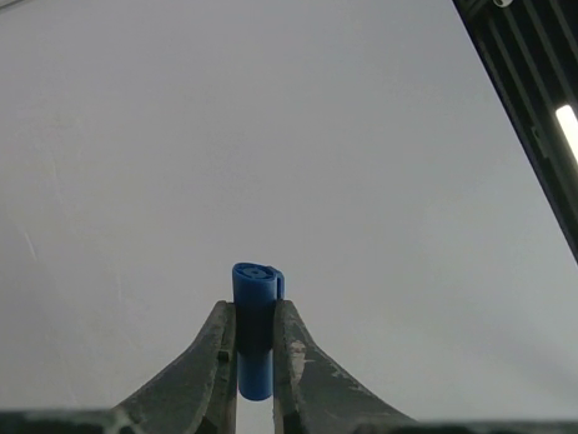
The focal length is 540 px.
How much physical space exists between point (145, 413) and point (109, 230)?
2.540 feet

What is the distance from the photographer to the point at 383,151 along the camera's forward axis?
2.788 ft

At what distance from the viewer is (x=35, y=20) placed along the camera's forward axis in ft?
2.713

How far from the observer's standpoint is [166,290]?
2.634ft

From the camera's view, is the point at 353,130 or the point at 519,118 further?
the point at 519,118

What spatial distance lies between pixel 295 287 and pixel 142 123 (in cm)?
34.2

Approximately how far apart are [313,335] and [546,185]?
2.250 meters

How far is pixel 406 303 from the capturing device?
2.719 ft

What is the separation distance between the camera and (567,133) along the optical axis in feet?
7.948

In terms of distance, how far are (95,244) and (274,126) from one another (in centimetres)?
32.6

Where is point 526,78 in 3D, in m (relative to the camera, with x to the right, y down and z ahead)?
(1.093, -0.639, 2.584)

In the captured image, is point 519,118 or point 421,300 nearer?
point 421,300

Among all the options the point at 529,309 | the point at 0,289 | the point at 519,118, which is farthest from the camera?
the point at 519,118

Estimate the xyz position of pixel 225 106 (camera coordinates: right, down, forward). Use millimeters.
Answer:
(-100, -168, 838)

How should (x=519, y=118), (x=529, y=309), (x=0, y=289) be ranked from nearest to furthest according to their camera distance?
(x=0, y=289) < (x=529, y=309) < (x=519, y=118)

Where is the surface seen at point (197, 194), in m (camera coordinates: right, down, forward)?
(-0.140, -0.034, 0.821)

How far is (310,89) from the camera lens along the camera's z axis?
0.851 meters

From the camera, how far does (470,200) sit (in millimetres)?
853

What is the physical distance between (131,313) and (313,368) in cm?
75.1

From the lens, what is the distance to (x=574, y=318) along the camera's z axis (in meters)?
0.848

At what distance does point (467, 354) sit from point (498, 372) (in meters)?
0.055

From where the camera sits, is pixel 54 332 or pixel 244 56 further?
pixel 244 56

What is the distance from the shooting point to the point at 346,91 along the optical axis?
855 mm
